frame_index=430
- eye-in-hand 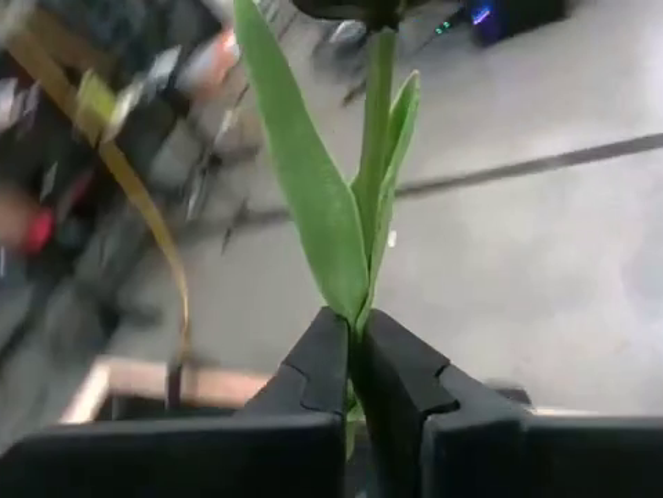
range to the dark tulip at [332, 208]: 0.10 m.
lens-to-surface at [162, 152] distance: 3.77 m.
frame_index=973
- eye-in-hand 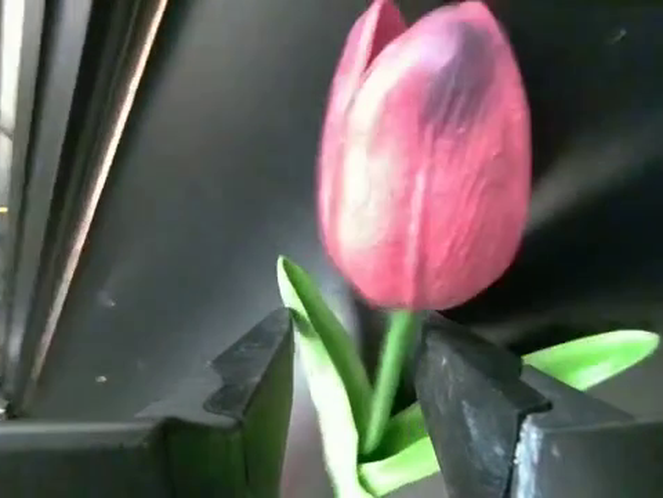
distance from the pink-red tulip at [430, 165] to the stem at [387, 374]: 0.06 m.
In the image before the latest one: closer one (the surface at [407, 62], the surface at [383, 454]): The surface at [383, 454].
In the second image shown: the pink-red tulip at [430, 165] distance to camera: 0.06 m.
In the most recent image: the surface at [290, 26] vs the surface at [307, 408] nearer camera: The surface at [290, 26].
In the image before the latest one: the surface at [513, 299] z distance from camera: 1.45 m.
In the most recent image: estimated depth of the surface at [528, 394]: 0.07 m.
